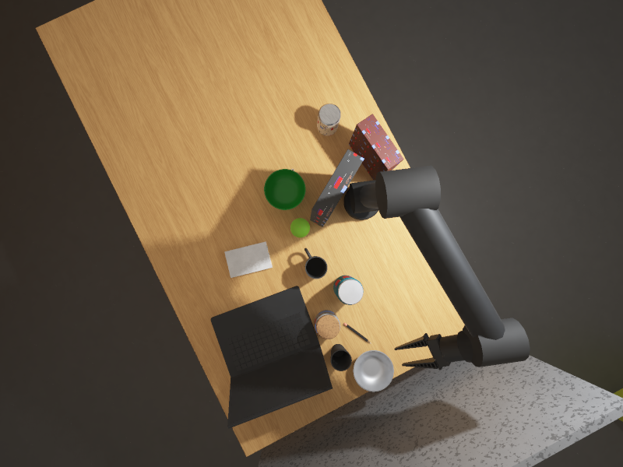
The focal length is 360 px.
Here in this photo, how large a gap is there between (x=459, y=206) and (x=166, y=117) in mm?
1482

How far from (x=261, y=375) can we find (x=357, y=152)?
81.2cm

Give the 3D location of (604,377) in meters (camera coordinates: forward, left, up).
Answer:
(1.873, -1.545, -0.761)

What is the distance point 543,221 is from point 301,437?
1638mm

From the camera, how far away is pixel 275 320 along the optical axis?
1.21 metres

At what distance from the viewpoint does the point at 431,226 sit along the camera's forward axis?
70.1 centimetres

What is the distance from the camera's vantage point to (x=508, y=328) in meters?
0.78

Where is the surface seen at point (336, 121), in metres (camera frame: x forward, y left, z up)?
(1.148, -0.079, 0.364)

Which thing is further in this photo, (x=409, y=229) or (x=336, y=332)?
(x=336, y=332)

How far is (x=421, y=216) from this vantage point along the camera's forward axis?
69.6 cm

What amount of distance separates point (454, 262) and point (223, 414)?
1.59 m

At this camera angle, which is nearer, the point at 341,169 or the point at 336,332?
the point at 341,169

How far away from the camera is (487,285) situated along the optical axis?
6.191ft

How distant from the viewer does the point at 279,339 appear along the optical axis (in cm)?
120.4

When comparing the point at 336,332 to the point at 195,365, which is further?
the point at 195,365

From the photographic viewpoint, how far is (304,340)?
120.6 centimetres

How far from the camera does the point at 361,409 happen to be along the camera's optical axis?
1298 mm
